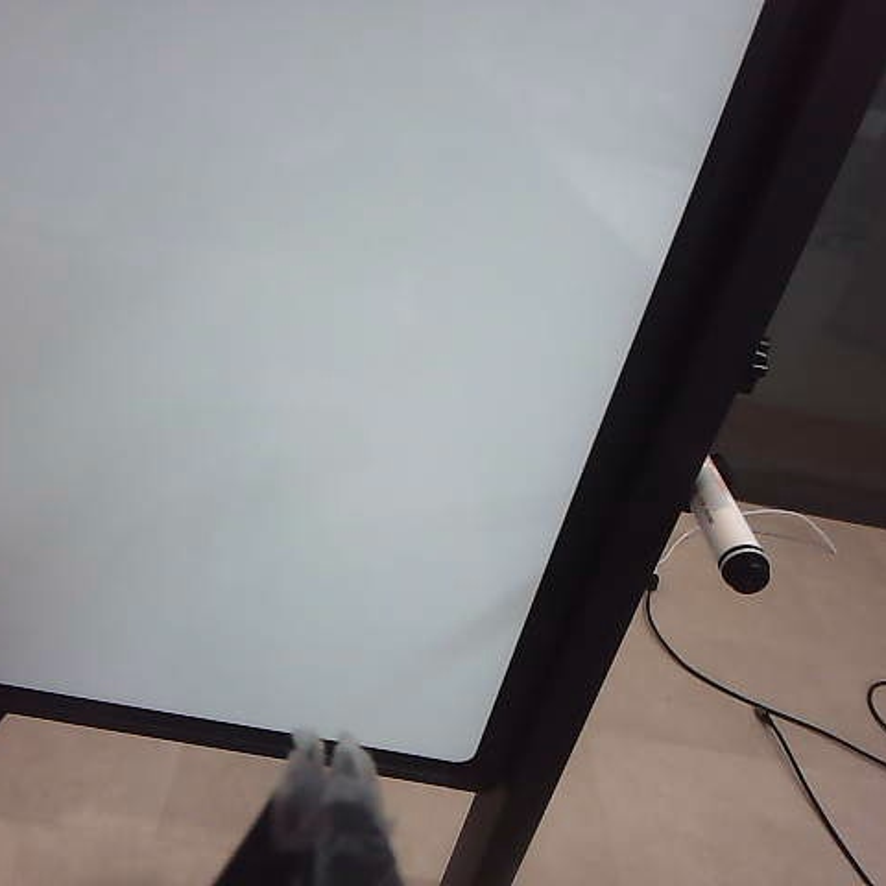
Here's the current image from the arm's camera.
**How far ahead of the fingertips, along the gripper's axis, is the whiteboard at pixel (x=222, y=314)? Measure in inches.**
That'd be 8.3 inches.

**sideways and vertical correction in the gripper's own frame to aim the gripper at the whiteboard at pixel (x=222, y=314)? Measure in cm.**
Shift 5.9 centimetres left and 3.5 centimetres down.

